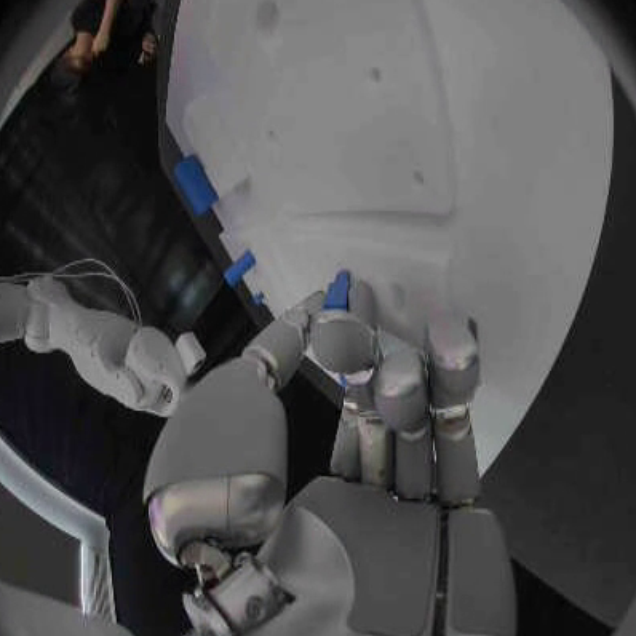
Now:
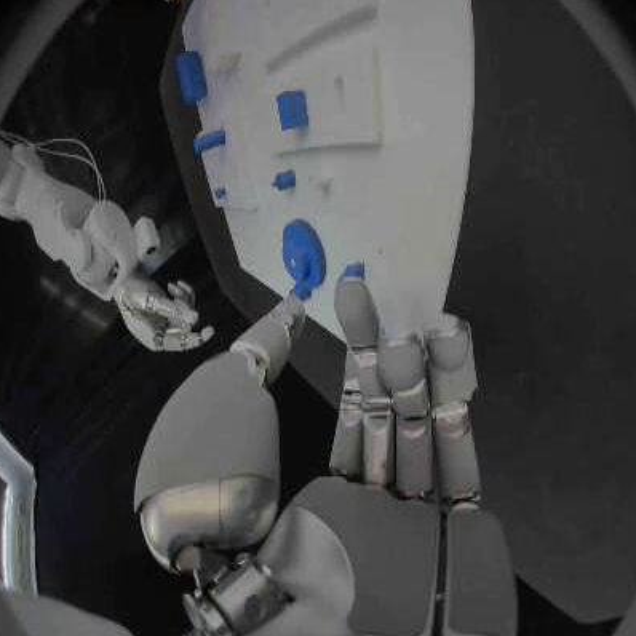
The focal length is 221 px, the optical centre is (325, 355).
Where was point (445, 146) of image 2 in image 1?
[516, 380]
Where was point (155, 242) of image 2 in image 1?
[201, 355]
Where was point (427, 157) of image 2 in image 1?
[496, 379]
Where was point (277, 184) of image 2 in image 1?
hidden
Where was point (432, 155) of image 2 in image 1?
[501, 381]
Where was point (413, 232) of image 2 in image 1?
[474, 414]
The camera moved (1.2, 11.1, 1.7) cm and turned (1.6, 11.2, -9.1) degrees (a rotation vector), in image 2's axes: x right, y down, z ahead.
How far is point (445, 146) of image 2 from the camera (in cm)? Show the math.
In image 1: (516, 380)
Lens distortion: too large to triangulate
Estimated depth: about 8.3 cm
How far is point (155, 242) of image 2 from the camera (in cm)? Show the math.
In image 1: (201, 355)
Lens distortion: too large to triangulate
Estimated depth: about 25.7 cm
